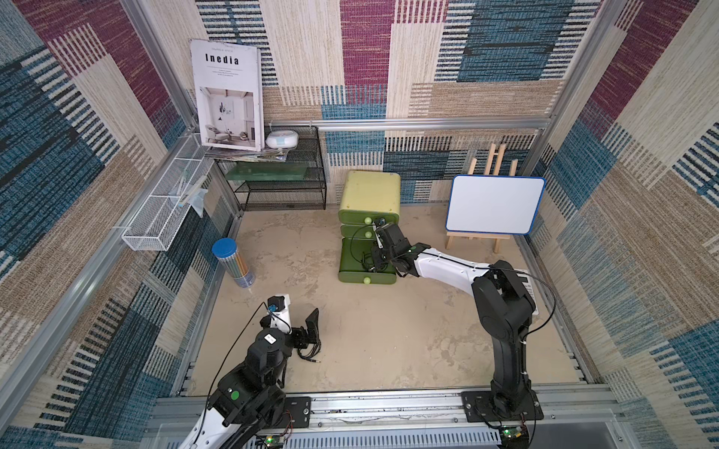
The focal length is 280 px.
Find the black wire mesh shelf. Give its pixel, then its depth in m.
(287, 178), 0.958 m
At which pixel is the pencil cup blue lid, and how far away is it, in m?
(225, 250), 0.849 m
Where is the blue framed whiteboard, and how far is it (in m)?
(471, 202), 0.980 m
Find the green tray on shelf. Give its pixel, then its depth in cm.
(277, 171), 100.4 cm
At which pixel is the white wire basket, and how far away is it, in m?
(154, 228), 0.713 m
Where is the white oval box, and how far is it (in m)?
(283, 138), 0.877 m
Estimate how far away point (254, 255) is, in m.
1.08
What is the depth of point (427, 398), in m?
0.79
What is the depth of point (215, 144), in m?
0.84
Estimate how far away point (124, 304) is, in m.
0.68
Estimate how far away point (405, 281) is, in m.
1.00
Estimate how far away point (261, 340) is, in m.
0.56
